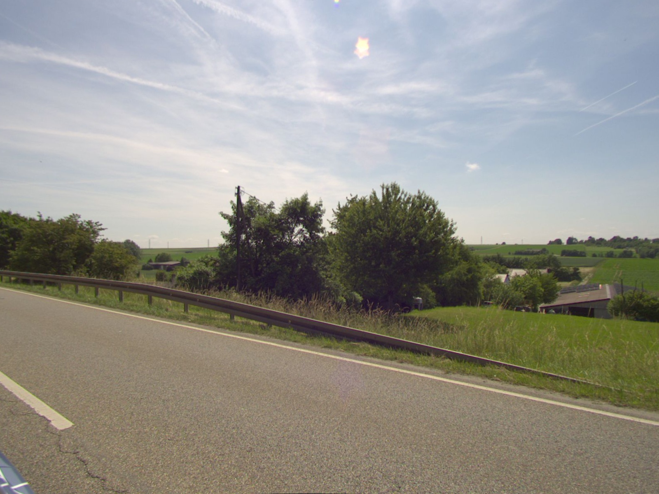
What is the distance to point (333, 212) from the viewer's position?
2130 inches

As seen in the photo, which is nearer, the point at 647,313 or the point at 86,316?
the point at 86,316

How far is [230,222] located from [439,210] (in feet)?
59.0

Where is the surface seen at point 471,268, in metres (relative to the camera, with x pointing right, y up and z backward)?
(24.34, -3.58, -71.40)

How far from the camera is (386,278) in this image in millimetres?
25252

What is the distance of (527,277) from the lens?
75195 millimetres

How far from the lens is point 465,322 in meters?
26.4

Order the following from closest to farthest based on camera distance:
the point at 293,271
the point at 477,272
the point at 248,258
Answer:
the point at 293,271 → the point at 248,258 → the point at 477,272

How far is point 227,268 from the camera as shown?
110ft

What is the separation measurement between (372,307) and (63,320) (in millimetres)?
43189

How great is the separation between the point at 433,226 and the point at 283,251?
12.7 m

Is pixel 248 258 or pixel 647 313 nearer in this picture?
pixel 248 258

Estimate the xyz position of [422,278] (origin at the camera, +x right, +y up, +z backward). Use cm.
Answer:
(539, -179, -2418)

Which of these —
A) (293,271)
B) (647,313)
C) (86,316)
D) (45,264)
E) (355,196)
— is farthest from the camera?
(647,313)

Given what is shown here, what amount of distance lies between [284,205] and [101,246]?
50.5ft

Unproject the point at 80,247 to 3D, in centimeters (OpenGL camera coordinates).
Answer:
(-1501, -4, -2414)

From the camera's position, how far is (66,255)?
892 inches

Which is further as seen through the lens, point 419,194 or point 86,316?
point 419,194

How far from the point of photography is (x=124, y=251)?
81.0 ft

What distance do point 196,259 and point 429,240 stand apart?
65.4 feet

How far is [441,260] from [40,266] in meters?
23.1

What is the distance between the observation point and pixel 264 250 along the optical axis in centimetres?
3305

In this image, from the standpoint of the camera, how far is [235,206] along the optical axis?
35.1 m
